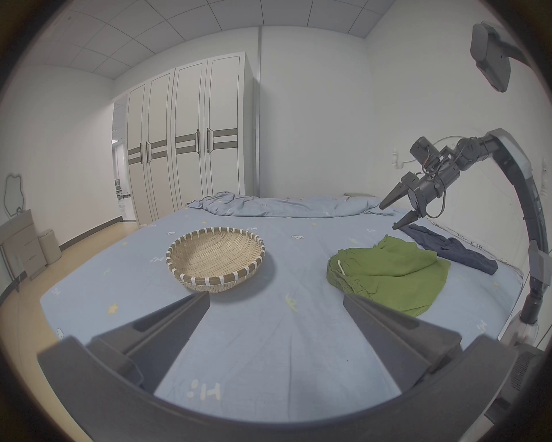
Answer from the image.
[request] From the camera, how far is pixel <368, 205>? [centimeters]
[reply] 100.9
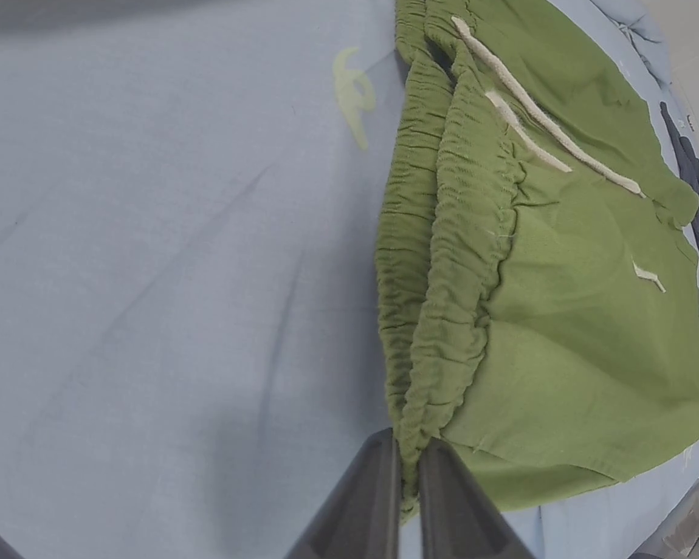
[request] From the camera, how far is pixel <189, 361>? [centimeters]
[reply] 8.9
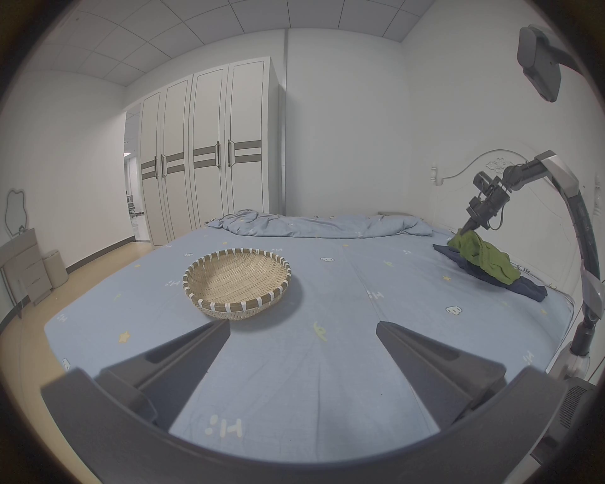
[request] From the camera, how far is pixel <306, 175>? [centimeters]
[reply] 179.0
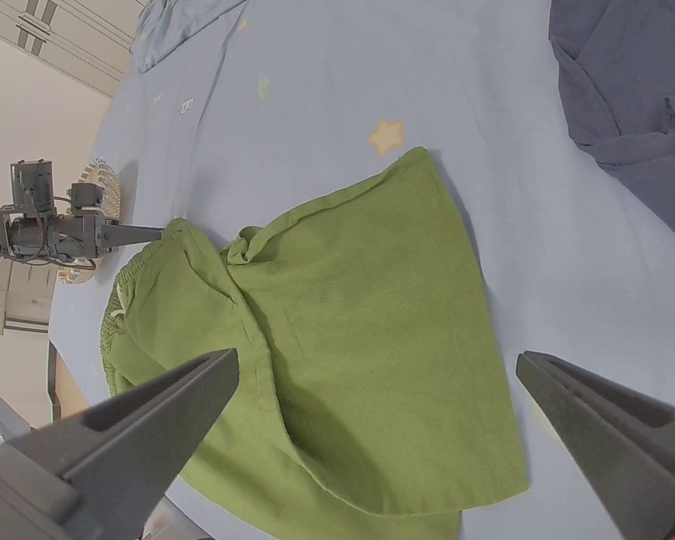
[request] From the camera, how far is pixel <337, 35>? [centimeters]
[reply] 30.2
